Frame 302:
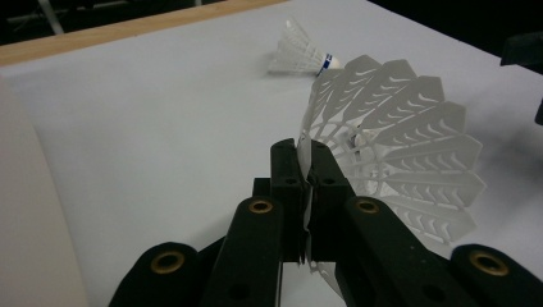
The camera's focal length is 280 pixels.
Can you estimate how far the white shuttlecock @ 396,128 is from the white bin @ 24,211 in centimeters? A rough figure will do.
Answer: 24 cm
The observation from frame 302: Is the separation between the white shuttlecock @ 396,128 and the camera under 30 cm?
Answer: yep
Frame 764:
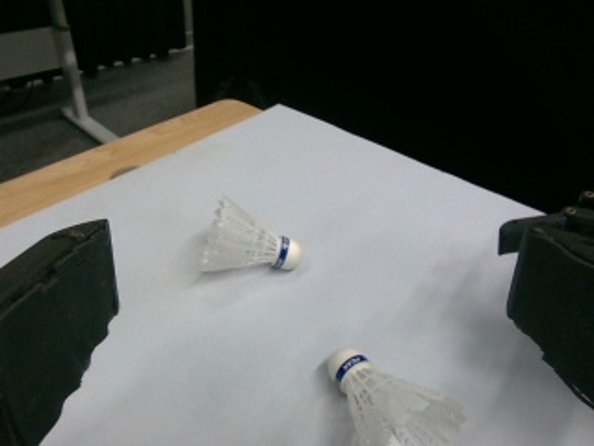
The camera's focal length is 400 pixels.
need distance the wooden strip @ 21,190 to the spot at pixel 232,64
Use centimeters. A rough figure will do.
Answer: 120 cm
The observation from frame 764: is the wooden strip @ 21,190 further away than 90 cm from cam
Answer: nope
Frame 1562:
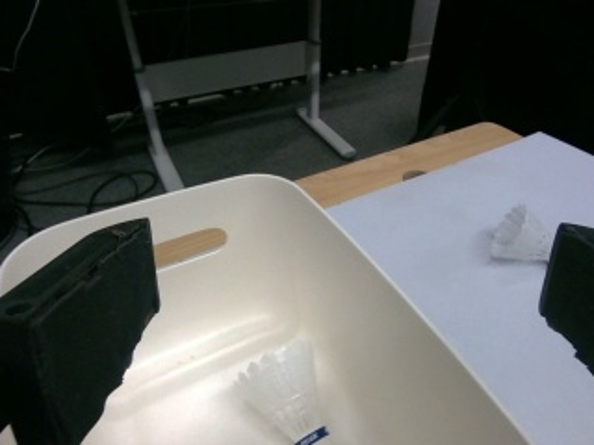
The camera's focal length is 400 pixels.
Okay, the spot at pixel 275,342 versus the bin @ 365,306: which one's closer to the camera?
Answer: the bin @ 365,306
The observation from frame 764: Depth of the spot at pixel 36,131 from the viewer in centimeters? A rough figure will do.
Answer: 163 cm
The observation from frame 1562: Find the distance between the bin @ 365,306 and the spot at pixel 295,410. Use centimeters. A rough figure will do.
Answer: 11 cm
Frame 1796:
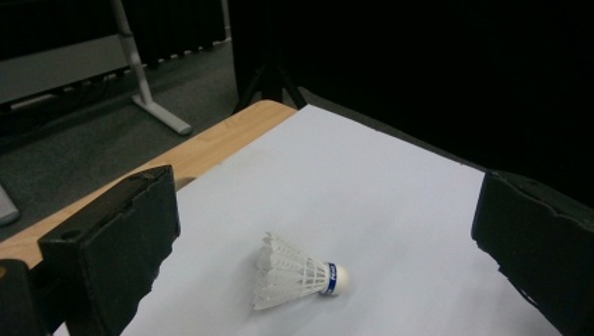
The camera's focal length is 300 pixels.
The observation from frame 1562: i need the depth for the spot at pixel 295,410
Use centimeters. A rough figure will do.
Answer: 30 cm
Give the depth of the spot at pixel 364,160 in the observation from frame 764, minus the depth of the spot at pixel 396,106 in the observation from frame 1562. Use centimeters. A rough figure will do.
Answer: -172 cm
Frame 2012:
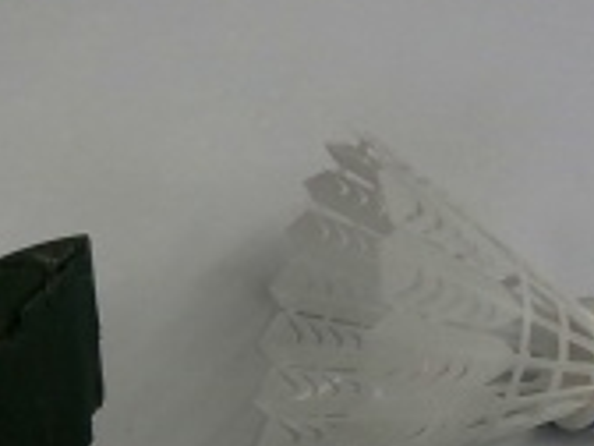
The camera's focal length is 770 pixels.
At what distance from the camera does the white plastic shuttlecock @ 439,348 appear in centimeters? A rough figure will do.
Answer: 11 cm
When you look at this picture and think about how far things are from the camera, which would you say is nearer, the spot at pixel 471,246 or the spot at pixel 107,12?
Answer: the spot at pixel 471,246
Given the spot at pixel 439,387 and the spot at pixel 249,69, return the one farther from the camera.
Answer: the spot at pixel 249,69
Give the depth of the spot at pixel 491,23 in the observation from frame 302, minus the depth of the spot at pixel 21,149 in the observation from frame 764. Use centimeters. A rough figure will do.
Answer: -75 cm
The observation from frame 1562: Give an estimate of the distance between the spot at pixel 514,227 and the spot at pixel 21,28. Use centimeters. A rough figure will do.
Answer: 161 cm
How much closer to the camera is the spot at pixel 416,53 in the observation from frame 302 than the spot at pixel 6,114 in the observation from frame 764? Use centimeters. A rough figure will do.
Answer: 130 cm
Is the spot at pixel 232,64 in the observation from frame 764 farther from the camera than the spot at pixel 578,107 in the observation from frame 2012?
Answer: yep
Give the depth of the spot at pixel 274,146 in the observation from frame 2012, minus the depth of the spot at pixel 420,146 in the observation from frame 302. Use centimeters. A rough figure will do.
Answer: 5 cm
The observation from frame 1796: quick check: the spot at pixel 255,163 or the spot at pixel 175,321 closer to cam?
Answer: the spot at pixel 175,321
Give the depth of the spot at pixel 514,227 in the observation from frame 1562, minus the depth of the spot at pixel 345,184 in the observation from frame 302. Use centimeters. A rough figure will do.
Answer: 35 cm
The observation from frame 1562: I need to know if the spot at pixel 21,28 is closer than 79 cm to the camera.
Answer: nope
